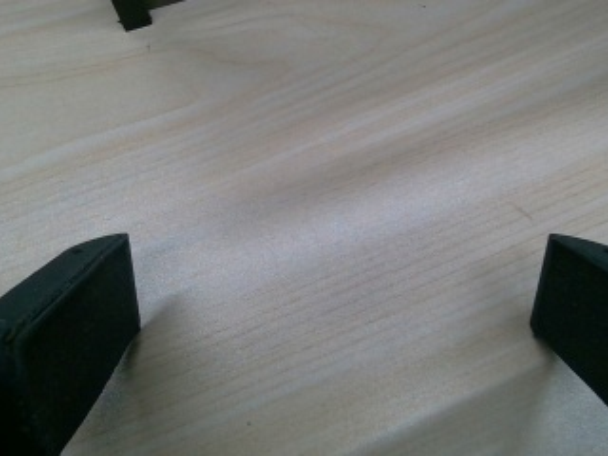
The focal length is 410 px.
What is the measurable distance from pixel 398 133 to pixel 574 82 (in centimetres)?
8.8

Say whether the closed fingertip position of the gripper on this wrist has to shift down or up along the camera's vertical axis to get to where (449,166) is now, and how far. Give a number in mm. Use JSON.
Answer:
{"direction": "up", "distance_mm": 33}

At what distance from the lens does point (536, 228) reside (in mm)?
153

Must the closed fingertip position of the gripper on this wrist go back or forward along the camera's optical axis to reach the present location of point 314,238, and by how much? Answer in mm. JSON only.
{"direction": "forward", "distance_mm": 39}

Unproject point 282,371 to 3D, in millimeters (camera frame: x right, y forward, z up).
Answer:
(-7, 129, -45)

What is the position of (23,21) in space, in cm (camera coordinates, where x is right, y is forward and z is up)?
(-15.5, 22.3, 11.4)

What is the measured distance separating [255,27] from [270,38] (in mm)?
13

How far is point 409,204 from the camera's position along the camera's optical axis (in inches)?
6.27

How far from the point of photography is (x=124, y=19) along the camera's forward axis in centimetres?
21.2

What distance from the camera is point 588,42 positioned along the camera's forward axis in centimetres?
20.1

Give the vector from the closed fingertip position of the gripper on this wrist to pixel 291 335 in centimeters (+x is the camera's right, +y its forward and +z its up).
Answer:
(-1.2, 2.1, -2.8)

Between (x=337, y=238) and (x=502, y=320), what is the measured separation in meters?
0.062

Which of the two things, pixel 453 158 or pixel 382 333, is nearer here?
pixel 382 333

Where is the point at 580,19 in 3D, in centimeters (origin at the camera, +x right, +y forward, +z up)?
(13.9, 20.8, 10.5)

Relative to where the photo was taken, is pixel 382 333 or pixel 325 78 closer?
pixel 382 333

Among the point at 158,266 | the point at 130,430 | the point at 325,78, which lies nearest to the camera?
the point at 130,430

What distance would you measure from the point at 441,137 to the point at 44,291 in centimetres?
15.6

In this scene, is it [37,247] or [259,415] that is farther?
[37,247]

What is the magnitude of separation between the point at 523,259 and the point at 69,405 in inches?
5.63

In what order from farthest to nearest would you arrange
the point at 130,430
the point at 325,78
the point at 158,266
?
the point at 325,78 → the point at 158,266 → the point at 130,430

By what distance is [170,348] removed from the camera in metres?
0.133

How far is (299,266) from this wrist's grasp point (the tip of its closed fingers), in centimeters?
3.5

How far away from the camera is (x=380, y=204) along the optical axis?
160 millimetres

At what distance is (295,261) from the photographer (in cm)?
14.8

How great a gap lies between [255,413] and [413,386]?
49mm

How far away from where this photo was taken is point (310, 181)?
0.165 m

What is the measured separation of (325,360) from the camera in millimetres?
131
